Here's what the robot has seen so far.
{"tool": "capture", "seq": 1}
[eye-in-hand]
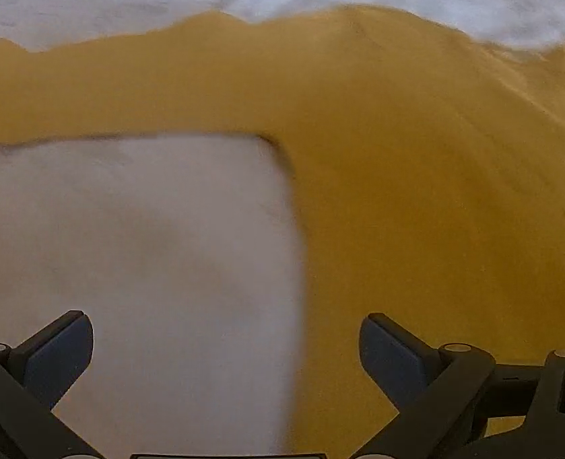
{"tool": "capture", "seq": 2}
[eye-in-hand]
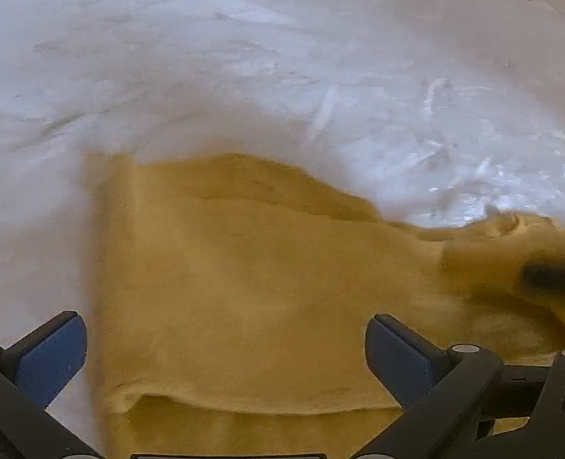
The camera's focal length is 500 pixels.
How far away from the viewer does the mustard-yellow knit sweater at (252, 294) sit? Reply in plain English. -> Estimated at 8.9 inches.
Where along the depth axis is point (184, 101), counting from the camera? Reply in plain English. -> Close to 13.3 inches.
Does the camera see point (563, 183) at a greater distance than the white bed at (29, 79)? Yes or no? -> Yes
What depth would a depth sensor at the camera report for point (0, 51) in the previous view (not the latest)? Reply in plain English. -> Point (0, 51) in the previous view (not the latest) sits about 11.1 inches away.
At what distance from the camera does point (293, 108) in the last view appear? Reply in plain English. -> Roughly 15.0 inches.
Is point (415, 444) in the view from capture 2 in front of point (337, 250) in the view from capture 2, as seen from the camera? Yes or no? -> Yes
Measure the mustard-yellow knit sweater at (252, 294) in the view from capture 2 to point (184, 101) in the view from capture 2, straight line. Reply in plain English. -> Roughly 6.7 inches in a straight line.
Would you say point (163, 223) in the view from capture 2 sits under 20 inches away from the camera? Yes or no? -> Yes
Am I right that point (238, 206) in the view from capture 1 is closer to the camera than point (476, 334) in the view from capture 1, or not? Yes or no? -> No
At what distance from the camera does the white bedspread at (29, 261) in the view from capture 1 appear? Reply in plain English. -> The depth is 7.5 inches.
